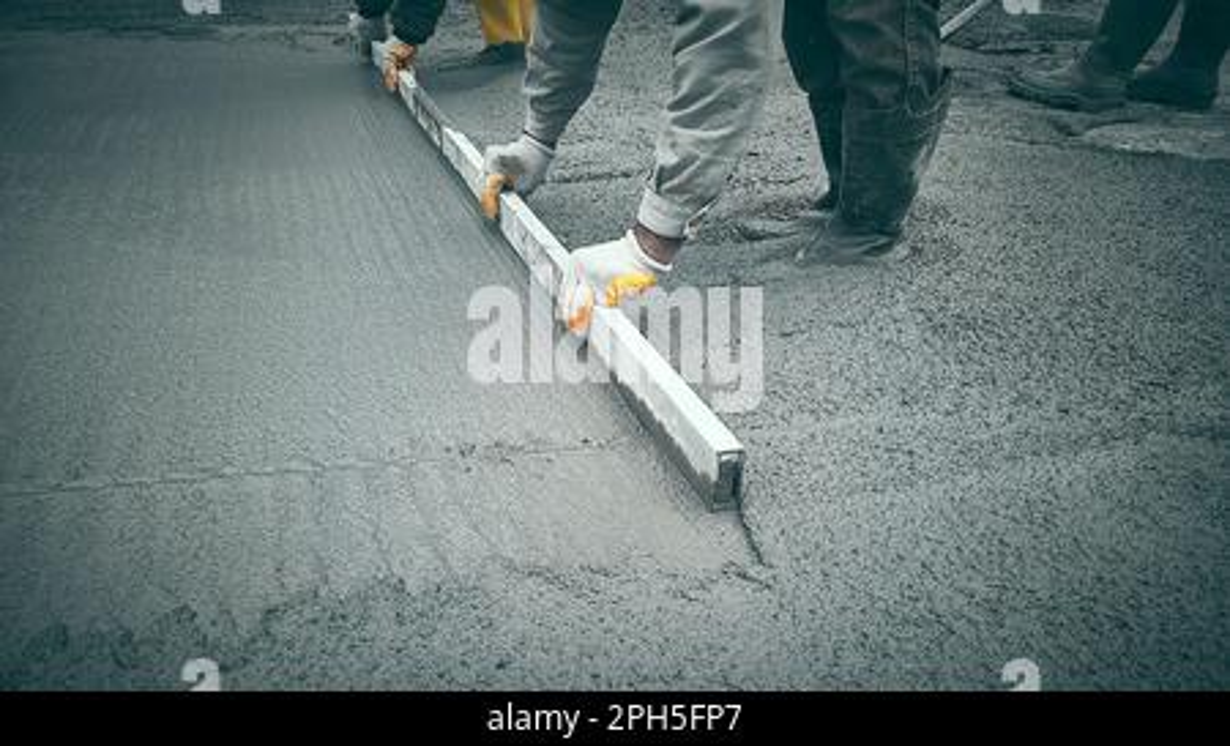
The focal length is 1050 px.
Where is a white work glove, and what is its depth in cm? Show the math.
Location: (605, 280)
Opposite edges: (558, 310), (646, 255)
Size in pixels = sqrt((646 - 558)^2 + (310 - 255)^2) = 104 px
True size: about 17.0 cm
Distance from the camera = focal length * true size / size in pixels = 1050 * 17.0 / 104 = 171.6 cm
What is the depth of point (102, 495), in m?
1.428
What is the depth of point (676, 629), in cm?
125.0
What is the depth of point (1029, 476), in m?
1.462
